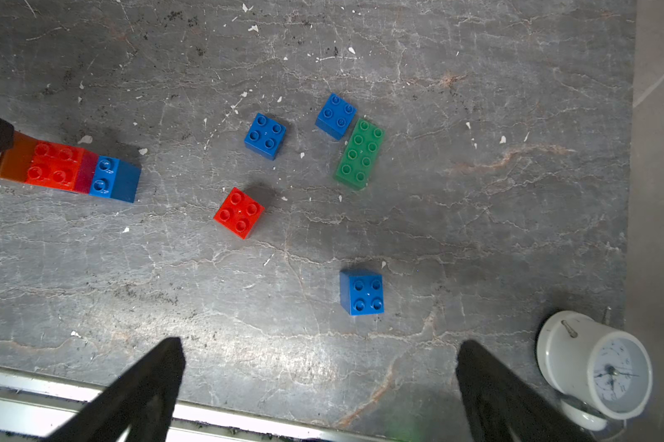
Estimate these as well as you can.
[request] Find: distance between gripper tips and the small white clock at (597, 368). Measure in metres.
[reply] approx 0.329 metres
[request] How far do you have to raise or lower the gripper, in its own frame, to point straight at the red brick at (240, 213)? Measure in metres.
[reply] Move 0.037 metres down.
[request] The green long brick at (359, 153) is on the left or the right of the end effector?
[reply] Easy: right.
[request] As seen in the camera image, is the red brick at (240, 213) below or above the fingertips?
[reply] In the camera image, the red brick at (240, 213) is above the fingertips.
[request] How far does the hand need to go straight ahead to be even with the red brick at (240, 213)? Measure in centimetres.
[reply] The red brick at (240, 213) is 14.9 centimetres ahead.
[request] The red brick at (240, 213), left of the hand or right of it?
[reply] That's left.
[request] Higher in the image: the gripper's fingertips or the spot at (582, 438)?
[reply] The gripper's fingertips are higher in the image.
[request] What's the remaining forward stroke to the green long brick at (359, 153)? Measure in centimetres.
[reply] Estimated 21.3 centimetres.
